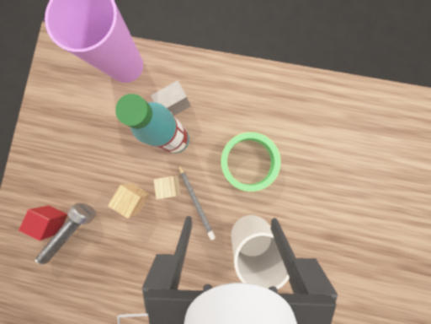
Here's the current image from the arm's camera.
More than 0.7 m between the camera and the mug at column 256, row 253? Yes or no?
No.
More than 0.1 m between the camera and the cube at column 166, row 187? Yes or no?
Yes.
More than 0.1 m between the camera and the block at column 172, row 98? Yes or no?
Yes.
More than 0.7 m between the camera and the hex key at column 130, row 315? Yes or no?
No.
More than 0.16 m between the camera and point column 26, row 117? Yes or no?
Yes.
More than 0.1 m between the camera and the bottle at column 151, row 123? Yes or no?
Yes.
